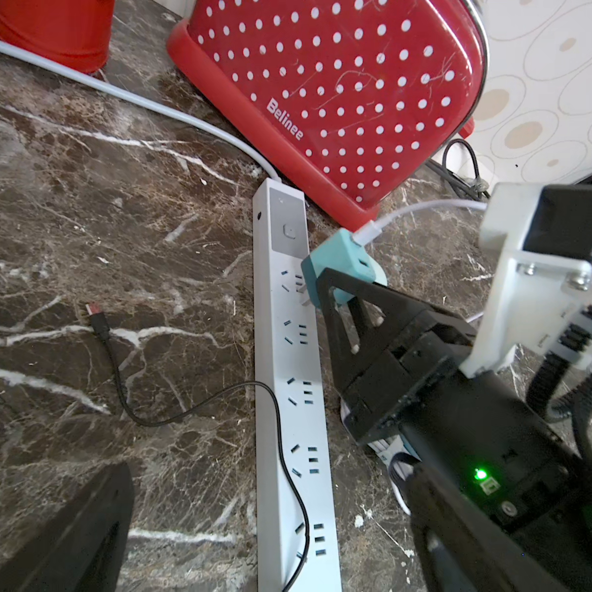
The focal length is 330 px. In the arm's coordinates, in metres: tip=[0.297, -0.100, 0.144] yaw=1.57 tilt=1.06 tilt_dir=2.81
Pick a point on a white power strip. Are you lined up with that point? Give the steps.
White power strip: pixel (285, 321)
Spot straight below the gripper: (153, 487)
Offset right in the image ≈ 0.075 m
Offset up in the image ≈ 0.104 m
Image right, in the arm's axes = (cos(yaw), sin(yaw)) = (cos(1.57), sin(1.57)) = (0.001, 1.000)
Image up, in the arm's axes = (-sin(yaw), cos(yaw)) = (-1.000, 0.001)
Move = offset right × image right + offset up × image up = 0.075 × (0.001, 1.000) + 0.104 × (-1.000, 0.001) = (-0.104, 0.075) m
New position = tip + move = (0.297, -0.100) + (-0.104, 0.075) = (0.193, -0.025) m
Length of the move = √((-0.104)² + 0.075²) = 0.128 m
Lined up (within 0.02 m)? 0.128 ≥ 0.02, so no
